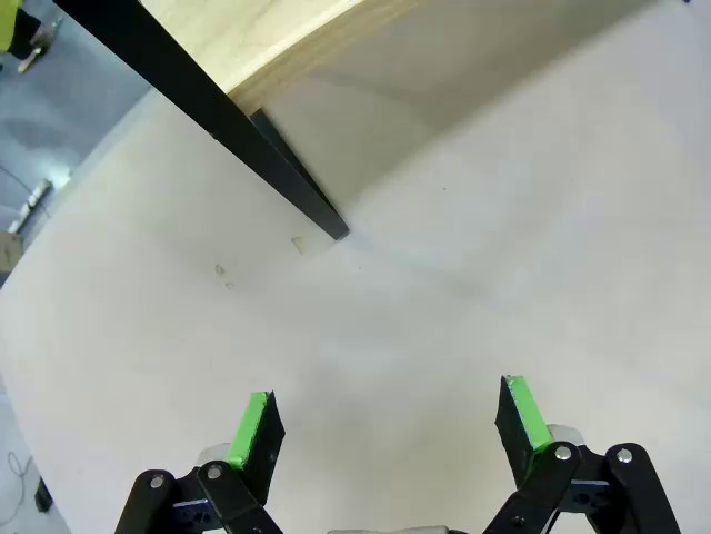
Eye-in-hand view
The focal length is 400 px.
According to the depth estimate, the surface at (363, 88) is 266 millimetres from the camera.
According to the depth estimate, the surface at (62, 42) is 1744 millimetres from the camera.
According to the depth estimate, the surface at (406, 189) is 250 millimetres from the camera.
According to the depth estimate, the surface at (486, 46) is 253 millimetres from the camera.
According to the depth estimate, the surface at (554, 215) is 231 millimetres from the camera.
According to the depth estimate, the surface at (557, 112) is 237 millimetres from the camera.
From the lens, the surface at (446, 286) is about 238 millimetres away.
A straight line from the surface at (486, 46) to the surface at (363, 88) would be 97 millimetres long.
